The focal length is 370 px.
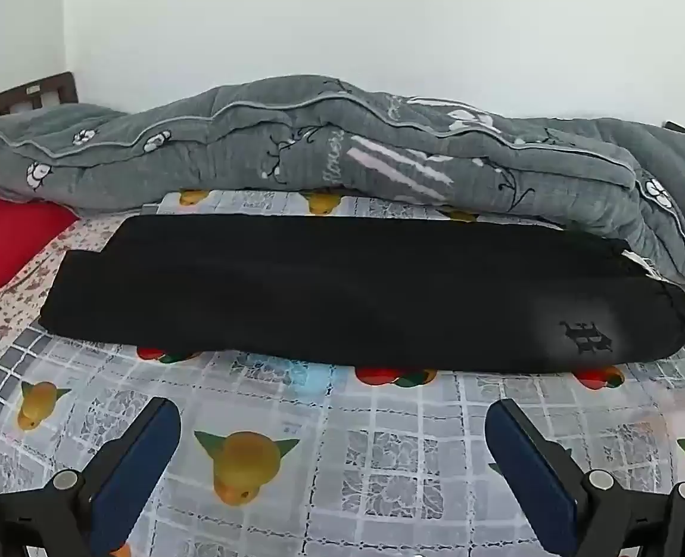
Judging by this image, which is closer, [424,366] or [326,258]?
[424,366]

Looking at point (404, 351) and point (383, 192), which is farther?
point (383, 192)

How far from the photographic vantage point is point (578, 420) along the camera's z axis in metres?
0.28

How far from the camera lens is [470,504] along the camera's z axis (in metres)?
0.23

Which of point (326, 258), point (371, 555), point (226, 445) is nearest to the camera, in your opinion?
point (371, 555)

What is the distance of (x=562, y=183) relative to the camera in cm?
54.5

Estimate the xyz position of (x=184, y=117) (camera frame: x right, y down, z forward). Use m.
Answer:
(-0.309, -0.323, 0.629)

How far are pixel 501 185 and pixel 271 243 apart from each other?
387 mm

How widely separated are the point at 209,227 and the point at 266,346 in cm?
28.8

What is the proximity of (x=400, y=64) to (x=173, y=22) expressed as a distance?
2.003ft

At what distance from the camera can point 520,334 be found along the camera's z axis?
14.24 inches

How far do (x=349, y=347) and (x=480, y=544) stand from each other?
219 mm

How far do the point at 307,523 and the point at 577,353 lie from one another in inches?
12.71

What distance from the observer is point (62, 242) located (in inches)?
21.80

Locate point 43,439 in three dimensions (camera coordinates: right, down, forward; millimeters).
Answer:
(-288, 152, 238)

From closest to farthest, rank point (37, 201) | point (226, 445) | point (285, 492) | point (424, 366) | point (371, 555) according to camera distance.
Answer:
point (371, 555), point (285, 492), point (226, 445), point (424, 366), point (37, 201)

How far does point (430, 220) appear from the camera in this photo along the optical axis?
0.59 m

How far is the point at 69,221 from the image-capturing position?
2.025ft

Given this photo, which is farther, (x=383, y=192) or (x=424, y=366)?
(x=383, y=192)

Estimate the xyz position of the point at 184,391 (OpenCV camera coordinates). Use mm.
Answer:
(-148, 105, 310)

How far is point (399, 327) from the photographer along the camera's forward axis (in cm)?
36.6

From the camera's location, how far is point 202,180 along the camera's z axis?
2.177 ft

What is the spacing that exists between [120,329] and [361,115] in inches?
19.62
